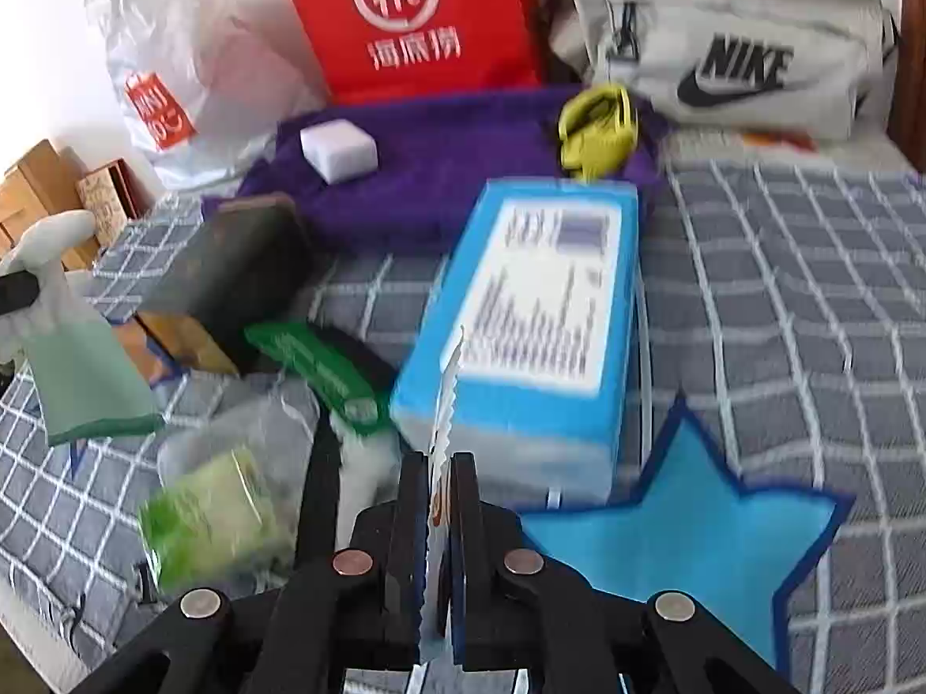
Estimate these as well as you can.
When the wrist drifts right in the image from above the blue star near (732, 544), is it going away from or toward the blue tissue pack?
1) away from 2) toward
1
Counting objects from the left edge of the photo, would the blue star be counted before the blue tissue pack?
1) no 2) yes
1
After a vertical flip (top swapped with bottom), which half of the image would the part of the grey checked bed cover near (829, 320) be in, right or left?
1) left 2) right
2
